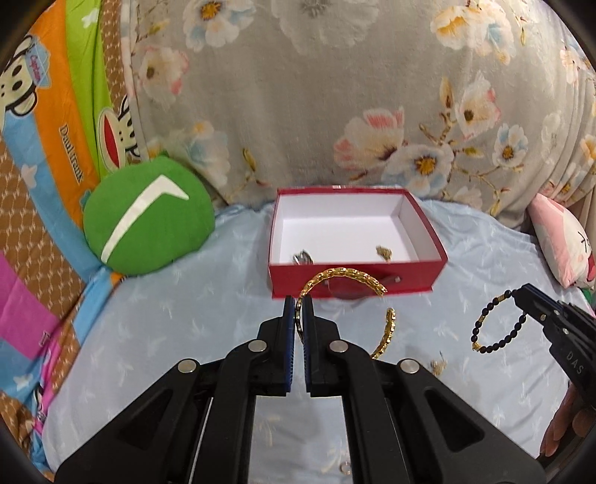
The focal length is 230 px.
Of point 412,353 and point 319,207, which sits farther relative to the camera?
point 319,207

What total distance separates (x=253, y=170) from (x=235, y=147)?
0.080 meters

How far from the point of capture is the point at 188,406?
50mm

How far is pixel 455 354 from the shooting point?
28.5 centimetres

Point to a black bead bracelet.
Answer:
[479,324]

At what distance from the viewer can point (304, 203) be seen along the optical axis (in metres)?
0.561

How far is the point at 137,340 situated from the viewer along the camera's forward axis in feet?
1.045

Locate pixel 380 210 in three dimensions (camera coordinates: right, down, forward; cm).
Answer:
(21.7, -8.1, 57.2)

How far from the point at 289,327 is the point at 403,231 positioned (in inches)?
20.86

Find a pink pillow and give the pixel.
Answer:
[563,242]

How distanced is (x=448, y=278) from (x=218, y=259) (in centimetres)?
52.0

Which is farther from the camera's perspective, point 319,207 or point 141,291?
point 319,207

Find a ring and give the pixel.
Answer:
[345, 467]

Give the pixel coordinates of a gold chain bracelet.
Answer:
[346,277]

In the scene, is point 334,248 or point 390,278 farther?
point 334,248

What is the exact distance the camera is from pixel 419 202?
0.559 meters

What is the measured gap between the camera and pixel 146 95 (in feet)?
1.331

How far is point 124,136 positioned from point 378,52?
65.2cm

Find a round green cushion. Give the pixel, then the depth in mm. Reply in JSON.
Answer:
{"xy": [149, 220], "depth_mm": 452}

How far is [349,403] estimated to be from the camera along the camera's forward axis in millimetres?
53

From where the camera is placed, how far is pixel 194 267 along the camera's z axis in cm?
48.0

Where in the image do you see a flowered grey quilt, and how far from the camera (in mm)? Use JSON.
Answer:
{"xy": [335, 93], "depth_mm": 423}

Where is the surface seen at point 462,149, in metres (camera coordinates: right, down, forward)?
(0.455, -0.255, 0.478)
